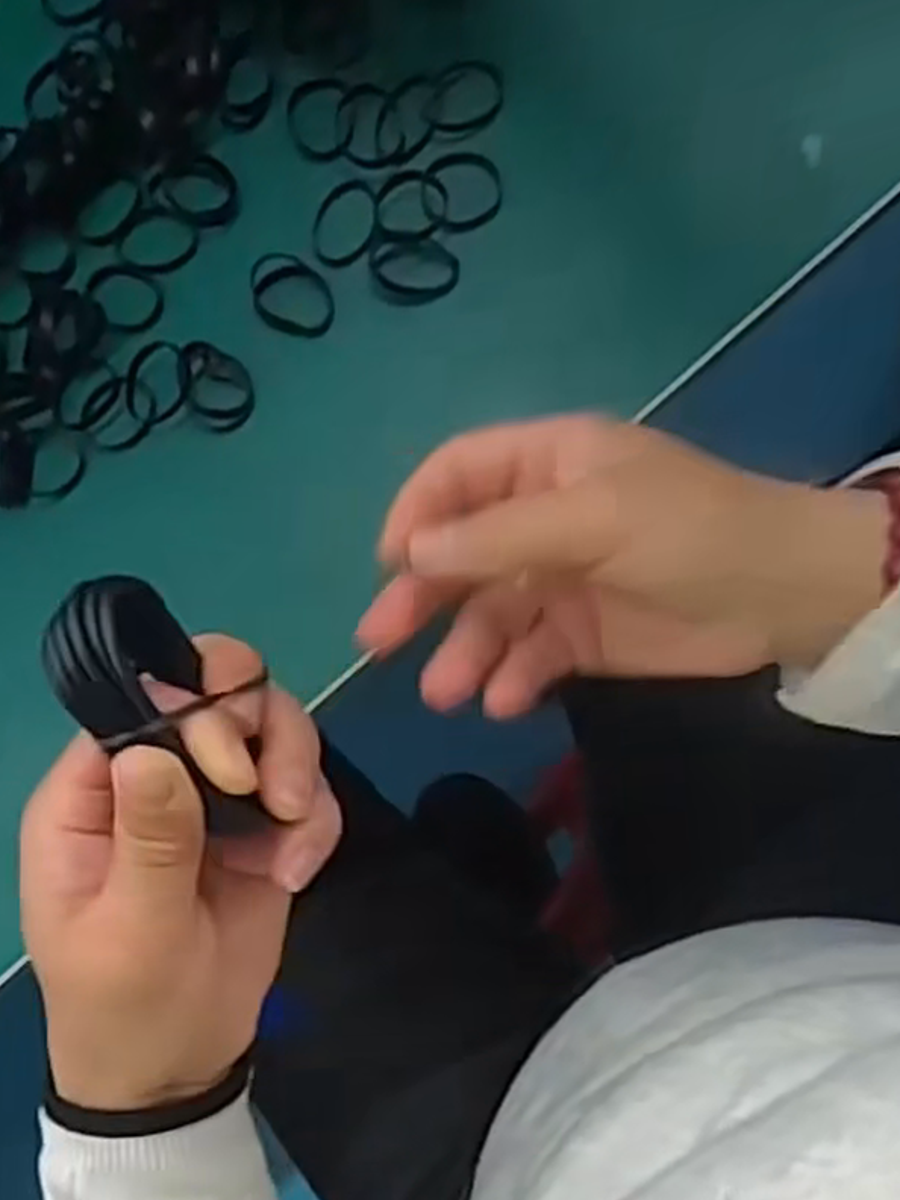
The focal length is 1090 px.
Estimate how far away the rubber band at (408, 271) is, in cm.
36.7
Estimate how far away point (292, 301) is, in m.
0.370
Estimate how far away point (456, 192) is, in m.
0.362
